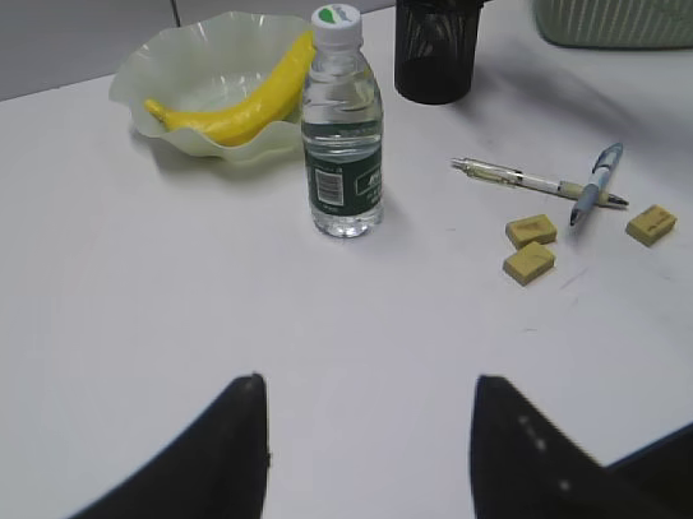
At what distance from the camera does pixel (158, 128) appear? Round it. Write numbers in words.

fifty-four centimetres

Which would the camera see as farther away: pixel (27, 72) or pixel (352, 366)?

pixel (27, 72)

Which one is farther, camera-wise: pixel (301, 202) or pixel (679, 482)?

pixel (679, 482)

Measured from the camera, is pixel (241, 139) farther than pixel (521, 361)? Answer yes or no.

yes

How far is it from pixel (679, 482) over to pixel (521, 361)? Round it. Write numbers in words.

eighty-six centimetres

